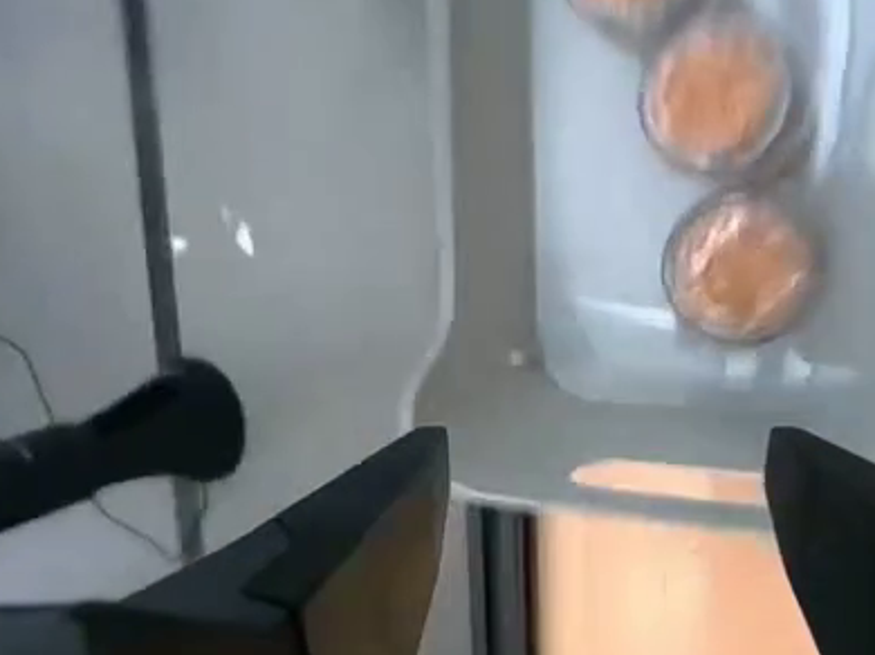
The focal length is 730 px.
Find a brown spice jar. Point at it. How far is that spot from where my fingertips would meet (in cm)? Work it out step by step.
Where the fingertips would meet: pixel (613, 463), depth ≈ 11.0 cm
Brown spice jar: pixel (743, 259), depth ≈ 16.7 cm
Forward = object depth − fingertip depth = 16.7 − 11.0 = 5.7 cm
Right of the fingertips ≈ 3.5 cm
Down from the fingertips ≈ -3.7 cm
Straight-line distance = √(forward² + right² + down²) = √(5.7² + 3.5² + (-3.7)²) = 7.6 cm
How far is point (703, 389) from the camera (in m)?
0.229
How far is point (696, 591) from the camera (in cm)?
24.8
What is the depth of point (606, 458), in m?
0.193
